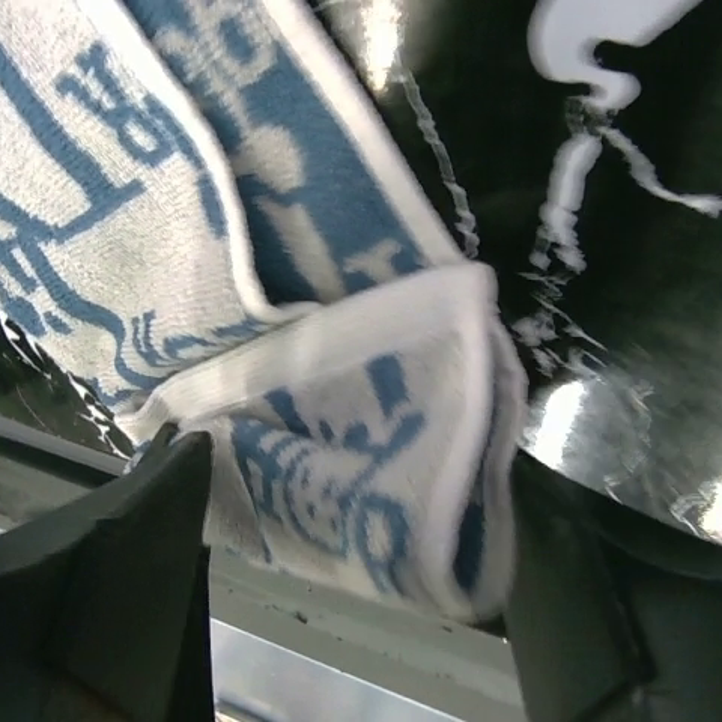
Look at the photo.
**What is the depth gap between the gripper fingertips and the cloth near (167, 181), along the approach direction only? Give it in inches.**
around 1.2 in

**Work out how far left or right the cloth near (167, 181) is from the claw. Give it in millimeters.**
left 37 mm

